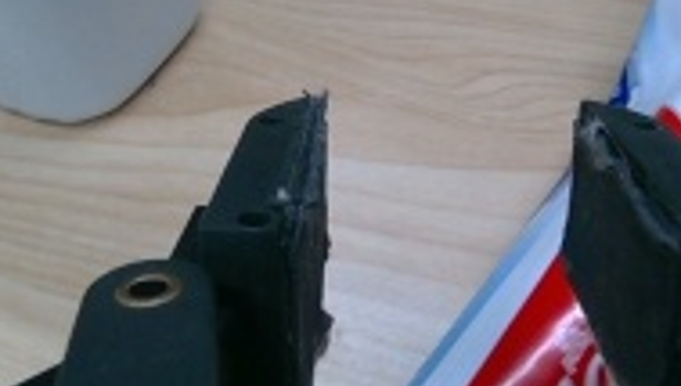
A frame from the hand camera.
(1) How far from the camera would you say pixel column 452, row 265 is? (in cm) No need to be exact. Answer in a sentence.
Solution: The range from the camera to pixel column 452, row 265 is 20 cm.
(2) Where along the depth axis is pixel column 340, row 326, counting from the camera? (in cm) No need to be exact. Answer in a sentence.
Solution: Looking through the camera, pixel column 340, row 326 is about 19 cm away.
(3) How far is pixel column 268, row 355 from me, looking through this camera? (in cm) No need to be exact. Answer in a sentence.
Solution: Relative to the camera, pixel column 268, row 355 sits at a depth of 8 cm.
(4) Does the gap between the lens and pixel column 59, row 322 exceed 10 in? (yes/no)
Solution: no
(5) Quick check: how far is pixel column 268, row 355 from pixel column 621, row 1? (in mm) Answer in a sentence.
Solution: A straight line from pixel column 268, row 355 to pixel column 621, row 1 would be 217 mm long.
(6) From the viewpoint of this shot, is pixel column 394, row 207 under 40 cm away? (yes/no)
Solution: yes
